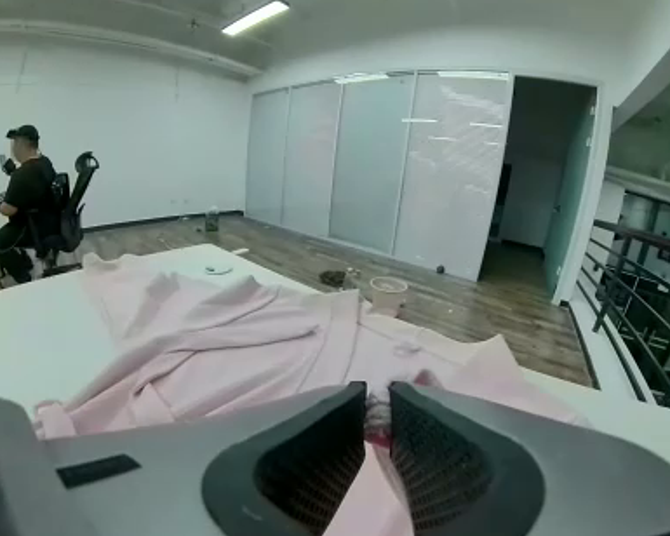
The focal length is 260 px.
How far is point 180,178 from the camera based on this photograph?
415.5 centimetres

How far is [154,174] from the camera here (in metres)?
3.836

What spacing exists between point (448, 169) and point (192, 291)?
296.5cm

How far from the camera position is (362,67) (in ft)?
9.738

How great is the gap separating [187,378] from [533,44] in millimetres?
3558

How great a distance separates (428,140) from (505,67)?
1203 millimetres

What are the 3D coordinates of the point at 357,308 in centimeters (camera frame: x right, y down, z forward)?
(3.4, 6.3, 39.4)

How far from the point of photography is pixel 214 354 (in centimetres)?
29.5

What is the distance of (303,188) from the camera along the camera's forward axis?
13.312 feet

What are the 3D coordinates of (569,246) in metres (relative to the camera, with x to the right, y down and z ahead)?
(2.372, -0.215, 1.990)

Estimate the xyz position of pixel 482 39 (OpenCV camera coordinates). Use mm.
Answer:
(1525, -2563, 1989)

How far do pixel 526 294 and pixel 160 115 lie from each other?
586.2 centimetres

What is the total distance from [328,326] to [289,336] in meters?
0.057

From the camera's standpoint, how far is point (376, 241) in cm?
347.0

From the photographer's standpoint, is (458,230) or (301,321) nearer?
(301,321)

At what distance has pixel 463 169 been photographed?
8.422 ft

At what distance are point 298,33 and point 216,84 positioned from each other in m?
1.692

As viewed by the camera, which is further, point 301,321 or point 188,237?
point 188,237

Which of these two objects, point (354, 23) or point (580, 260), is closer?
point (580, 260)

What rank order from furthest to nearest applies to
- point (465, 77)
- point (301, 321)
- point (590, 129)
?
point (465, 77)
point (590, 129)
point (301, 321)

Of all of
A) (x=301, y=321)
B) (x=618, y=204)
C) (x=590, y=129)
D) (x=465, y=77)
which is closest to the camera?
(x=301, y=321)

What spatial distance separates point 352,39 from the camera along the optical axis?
2935mm

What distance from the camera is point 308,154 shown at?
385.7cm
